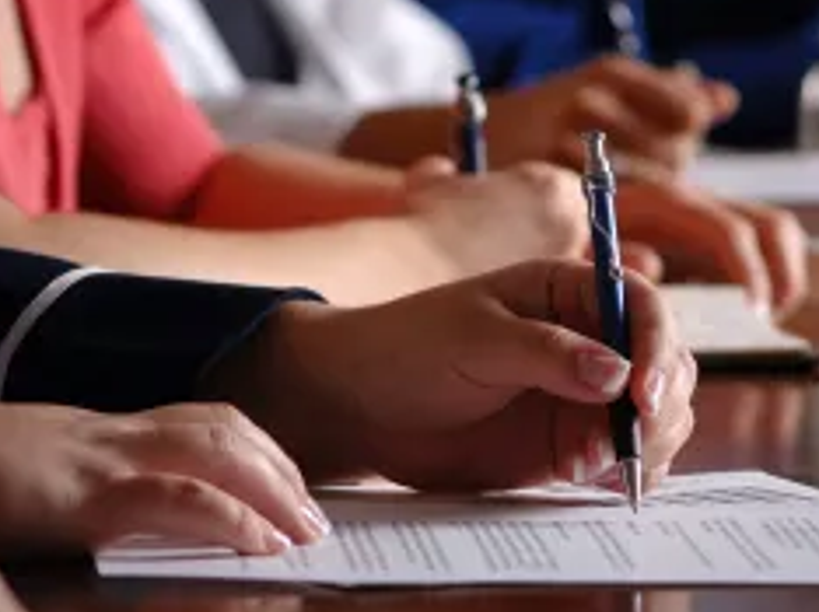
closest between the spot at pixel (117, 36) and the ballpoint pen at (614, 306): the ballpoint pen at (614, 306)
the spot at pixel (215, 176) distance from lens: 2.79 meters
the spot at pixel (71, 435) distance from lens: 1.77 meters
camera-to-spot at pixel (572, 333) distance: 1.88 meters
estimated 3D distance, the spot at pixel (71, 435) to the ballpoint pen at (614, 306): 0.22 meters
